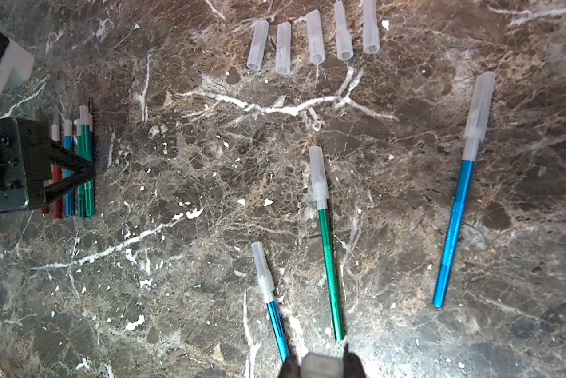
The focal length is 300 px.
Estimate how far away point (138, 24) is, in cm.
34.3
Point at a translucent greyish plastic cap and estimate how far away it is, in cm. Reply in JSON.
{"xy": [260, 29], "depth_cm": 26.9}
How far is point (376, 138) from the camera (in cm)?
23.1
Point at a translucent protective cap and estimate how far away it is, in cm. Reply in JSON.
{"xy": [316, 155], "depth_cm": 23.9}
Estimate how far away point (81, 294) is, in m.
0.359
